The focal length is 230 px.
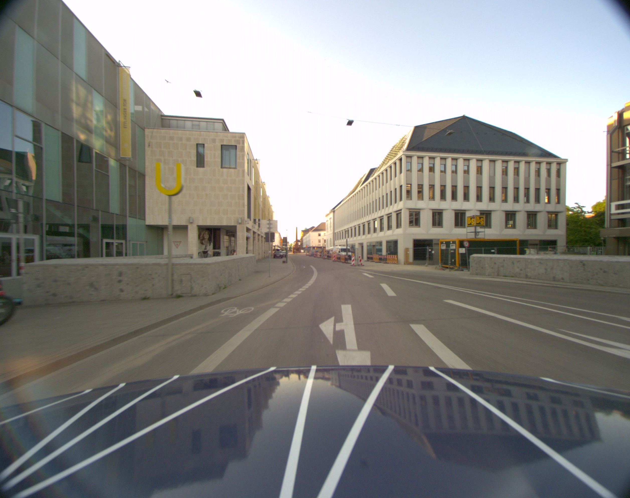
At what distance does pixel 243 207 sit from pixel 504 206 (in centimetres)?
3119

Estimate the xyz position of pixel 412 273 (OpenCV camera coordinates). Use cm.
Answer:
(756, 188, 1770)

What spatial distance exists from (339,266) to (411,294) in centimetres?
1622

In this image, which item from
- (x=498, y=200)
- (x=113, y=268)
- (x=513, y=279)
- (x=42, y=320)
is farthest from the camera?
(x=498, y=200)

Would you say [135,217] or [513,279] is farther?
[135,217]

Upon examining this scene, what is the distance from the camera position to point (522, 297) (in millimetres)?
7778

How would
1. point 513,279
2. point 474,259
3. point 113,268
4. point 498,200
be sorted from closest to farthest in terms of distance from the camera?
point 113,268
point 513,279
point 474,259
point 498,200

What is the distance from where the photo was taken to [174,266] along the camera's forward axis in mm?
7365

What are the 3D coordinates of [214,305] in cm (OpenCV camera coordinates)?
(-298, 166, 673)

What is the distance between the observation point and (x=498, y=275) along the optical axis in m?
13.5

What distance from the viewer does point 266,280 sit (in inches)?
515

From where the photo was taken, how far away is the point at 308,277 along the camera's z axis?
15.1m

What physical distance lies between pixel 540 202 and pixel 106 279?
137 feet

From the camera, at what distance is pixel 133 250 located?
21356mm

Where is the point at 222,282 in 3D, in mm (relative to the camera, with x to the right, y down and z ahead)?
(-3574, 1299, 8833)

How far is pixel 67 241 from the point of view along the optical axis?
1731 inches

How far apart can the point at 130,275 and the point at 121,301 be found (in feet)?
2.76

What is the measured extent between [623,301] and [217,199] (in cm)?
2690

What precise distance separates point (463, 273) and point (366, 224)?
22.5 meters

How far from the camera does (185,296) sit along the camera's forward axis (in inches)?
286

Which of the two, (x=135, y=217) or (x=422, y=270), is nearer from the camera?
(x=422, y=270)

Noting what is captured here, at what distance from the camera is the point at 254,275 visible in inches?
627

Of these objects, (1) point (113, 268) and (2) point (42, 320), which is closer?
(2) point (42, 320)
